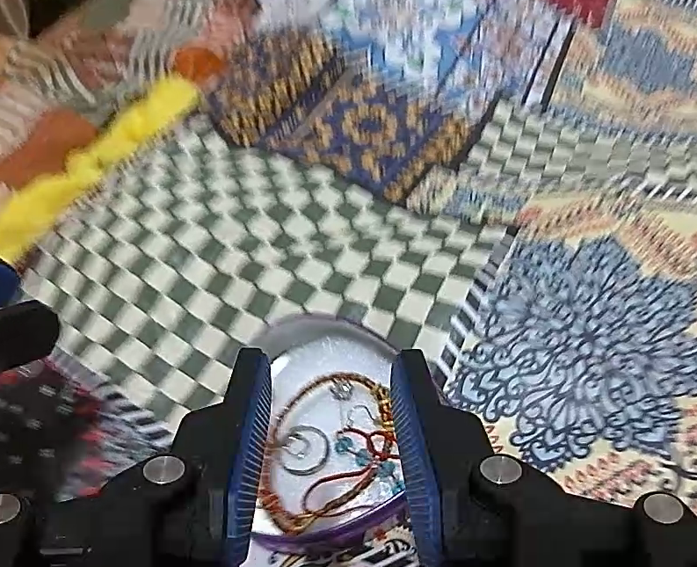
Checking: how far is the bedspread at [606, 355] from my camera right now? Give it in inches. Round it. 9
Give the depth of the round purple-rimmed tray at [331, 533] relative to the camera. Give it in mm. 187
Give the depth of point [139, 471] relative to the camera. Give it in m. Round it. 0.08
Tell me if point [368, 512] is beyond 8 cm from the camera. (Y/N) Y
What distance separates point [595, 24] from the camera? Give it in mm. 483
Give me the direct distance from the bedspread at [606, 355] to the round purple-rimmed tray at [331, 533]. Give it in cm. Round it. 14
